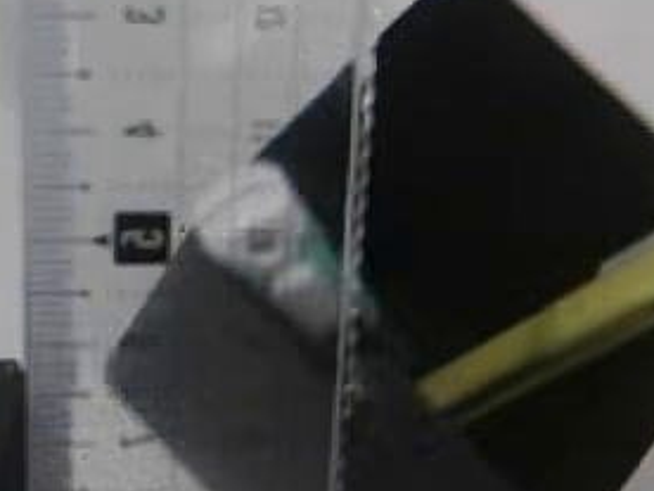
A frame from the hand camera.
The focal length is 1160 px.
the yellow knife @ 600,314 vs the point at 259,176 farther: The yellow knife @ 600,314.
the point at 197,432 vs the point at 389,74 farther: The point at 389,74.
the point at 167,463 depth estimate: 11.7 cm.
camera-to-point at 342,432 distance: 10.8 cm.
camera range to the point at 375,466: 9.7 cm.
